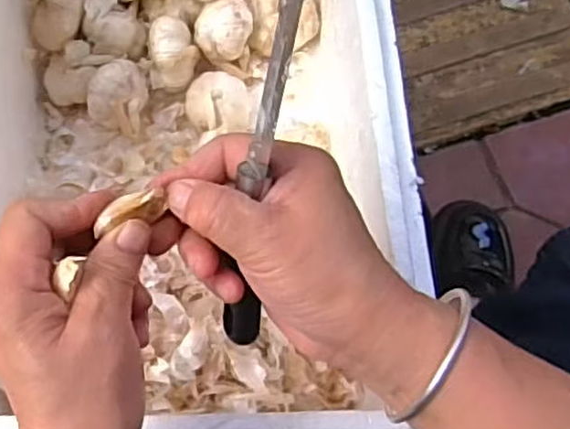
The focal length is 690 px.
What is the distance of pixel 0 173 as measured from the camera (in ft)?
1.50

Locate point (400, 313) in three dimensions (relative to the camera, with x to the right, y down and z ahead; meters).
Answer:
(0.044, 0.039, 0.285)

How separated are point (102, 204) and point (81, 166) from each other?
0.27 meters

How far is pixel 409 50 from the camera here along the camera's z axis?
915mm

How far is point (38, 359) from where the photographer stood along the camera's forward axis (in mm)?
248

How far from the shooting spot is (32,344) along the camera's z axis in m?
0.25

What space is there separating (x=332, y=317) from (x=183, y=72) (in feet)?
1.08

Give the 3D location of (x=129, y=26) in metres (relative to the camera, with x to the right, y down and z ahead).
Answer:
(-0.130, -0.155, 0.546)

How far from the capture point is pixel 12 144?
489mm

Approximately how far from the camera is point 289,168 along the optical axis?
0.967 feet

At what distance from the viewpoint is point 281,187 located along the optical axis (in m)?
0.29

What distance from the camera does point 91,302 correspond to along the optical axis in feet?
0.87

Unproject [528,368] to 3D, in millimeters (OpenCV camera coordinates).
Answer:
(95, 61, 295)

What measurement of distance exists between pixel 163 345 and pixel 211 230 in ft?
0.63

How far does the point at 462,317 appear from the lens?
11.71 inches
